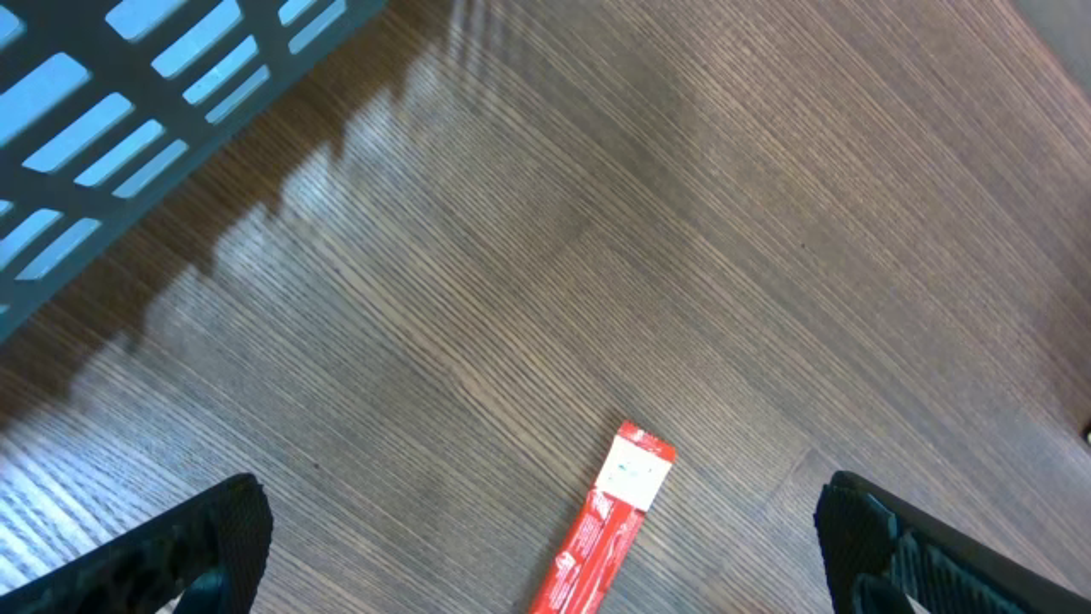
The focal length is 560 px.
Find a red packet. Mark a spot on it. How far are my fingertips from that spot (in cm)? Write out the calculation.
Where the fingertips would meet: at (541, 504), depth ≈ 9.5 cm
Red packet: at (638, 463), depth ≈ 25.5 cm
Ahead = object depth - fingertip depth = 25.5 - 9.5 = 16.0 cm
Right of the fingertips ≈ 4.3 cm
Down from the fingertips ≈ 3.7 cm
Distance = sqrt(ahead^2 + right^2 + down^2) = sqrt(16.0^2 + 4.3^2 + 3.7^2) = 17.0 cm
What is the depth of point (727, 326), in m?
0.28
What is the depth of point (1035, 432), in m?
0.32
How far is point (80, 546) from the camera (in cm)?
21.3
